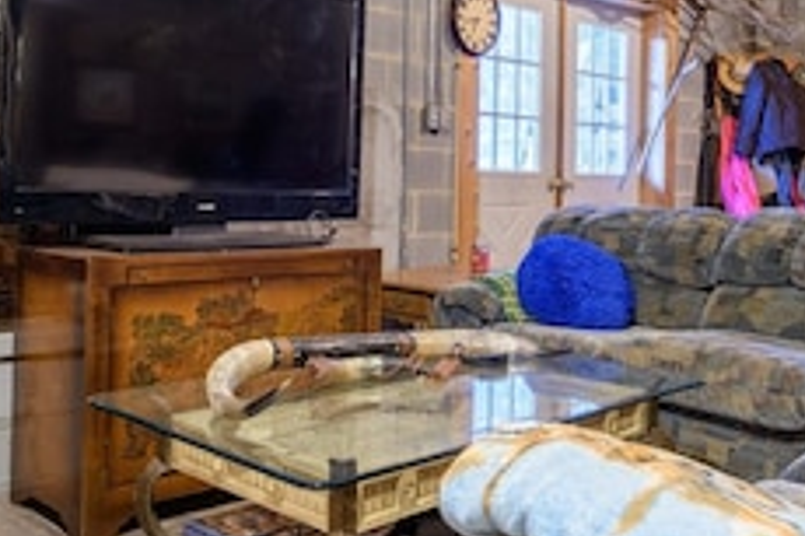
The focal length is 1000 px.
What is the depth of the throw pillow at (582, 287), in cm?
317.8
